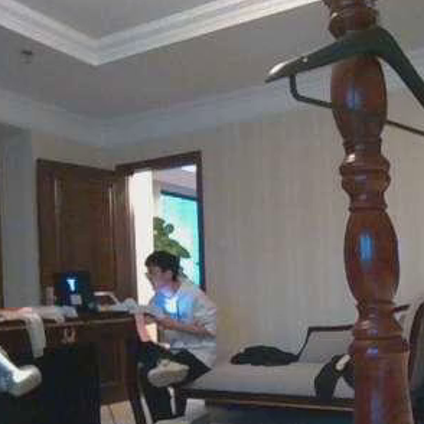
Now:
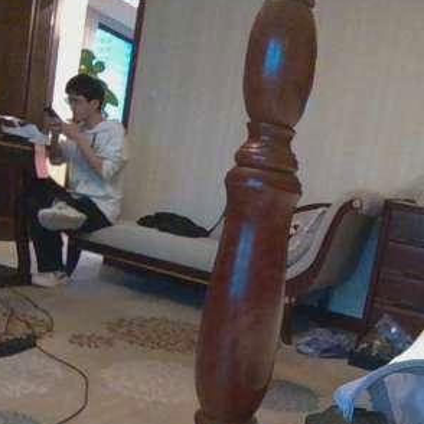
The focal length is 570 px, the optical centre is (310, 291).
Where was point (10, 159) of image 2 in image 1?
[116, 332]
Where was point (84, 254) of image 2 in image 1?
[189, 401]
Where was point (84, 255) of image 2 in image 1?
[189, 402]
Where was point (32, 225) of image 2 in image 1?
[143, 386]
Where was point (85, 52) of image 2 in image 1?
[156, 219]
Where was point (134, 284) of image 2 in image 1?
[239, 420]
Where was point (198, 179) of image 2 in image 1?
[277, 309]
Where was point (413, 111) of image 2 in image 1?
out of view
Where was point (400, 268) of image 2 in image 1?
out of view
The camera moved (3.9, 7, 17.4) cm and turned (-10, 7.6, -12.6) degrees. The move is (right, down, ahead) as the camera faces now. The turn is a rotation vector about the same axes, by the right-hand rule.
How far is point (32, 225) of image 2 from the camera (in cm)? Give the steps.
In image 1: (143, 386)
Lens distortion: small
Without the rotation = (143, 386) rotated by (10, -7.6, 12.6) degrees = (53, 240)
Disparity in x = 53 − 32 = 21 px
Pixels from centre = 53 − 310 = -257 px
Depth = (focal length × move right − pixels from centre × move ahead) / disparity = (570 × 3.9 − (-257) × 17.4) / 21 = (2223 − (-4471.8)) / 21 = 6694.8 / 21 = 318.8 cm
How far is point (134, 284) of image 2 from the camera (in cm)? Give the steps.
In image 1: (239, 420)
Lens distortion: small
Without the rotation = (239, 420) rotated by (10, -7.6, 12.6) degrees = (147, 294)
Disparity in x = 147 − 134 = 13 px
Pixels from centre = 147 − 310 = -163 px
Depth = (focal length × move right − pixels from centre × move ahead) / disparity = (570 × 3.9 − (-163) × 17.4) / 13 = (2223 − (-2836.2)) / 13 = 5059.2 / 13 = 389.2 cm
